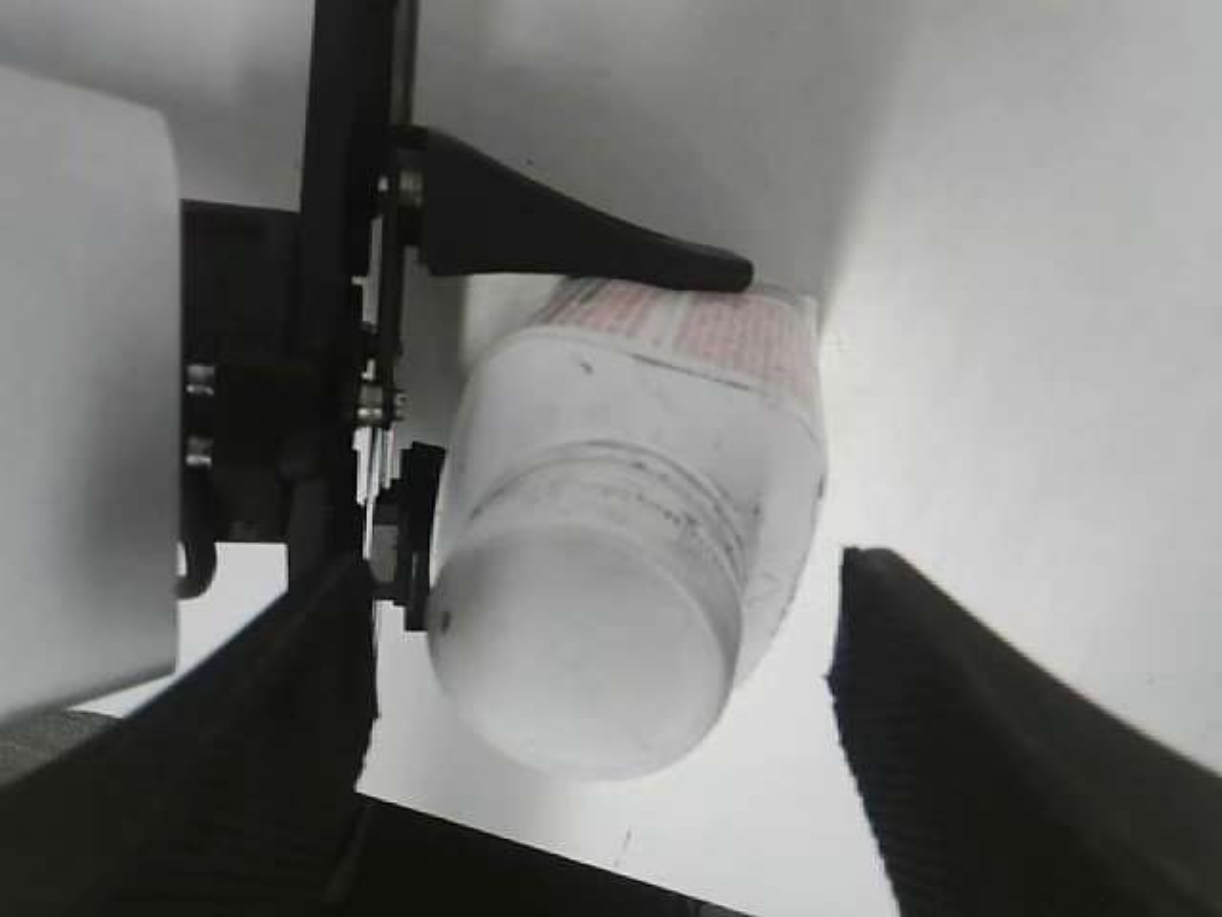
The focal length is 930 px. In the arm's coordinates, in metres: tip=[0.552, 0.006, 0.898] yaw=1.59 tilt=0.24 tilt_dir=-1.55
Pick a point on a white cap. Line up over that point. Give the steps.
White cap: pixel (583, 610)
Going straight down, the gripper lands at: (606, 620)
Offset right in the picture ≈ -0.002 m
Offset up in the picture ≈ 0.005 m
Picture right, in the arm's axes = (cos(yaw), sin(yaw)) = (cos(1.59), sin(1.59)) = (-0.019, 1.000)
Picture up, in the arm's axes = (-sin(yaw), cos(yaw)) = (-1.000, -0.019)
Move = offset right × picture right + offset up × picture up = -0.002 × (-0.019, 1.000) + 0.005 × (-1.000, -0.019) = (-0.005, -0.002) m
Goal = tip + move = (0.552, 0.006) + (-0.005, -0.002) = (0.547, 0.004) m
Length of the move = √((-0.005)² + (-0.002)²) = 0.005 m
Lined up to begin with (within 0.02 m)? 0.005 < 0.02, so yes
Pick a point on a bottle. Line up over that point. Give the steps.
Bottle: pixel (638, 467)
Going straight down, the gripper lands at: (606, 620)
Offset right in the picture ≈ 0.002 m
Offset up in the picture ≈ 0.017 m
Picture right, in the arm's axes = (cos(yaw), sin(yaw)) = (cos(1.59), sin(1.59)) = (-0.019, 1.000)
Picture up, in the arm's axes = (-sin(yaw), cos(yaw)) = (-1.000, -0.019)
Move = offset right × picture right + offset up × picture up = 0.002 × (-0.019, 1.000) + 0.017 × (-1.000, -0.019) = (-0.017, 0.002) m
Goal = tip + move = (0.552, 0.006) + (-0.017, 0.002) = (0.535, 0.008) m
Length of the move = √((-0.017)² + 0.002²) = 0.017 m
Lined up to begin with (within 0.02 m)? 0.017 < 0.02, so yes
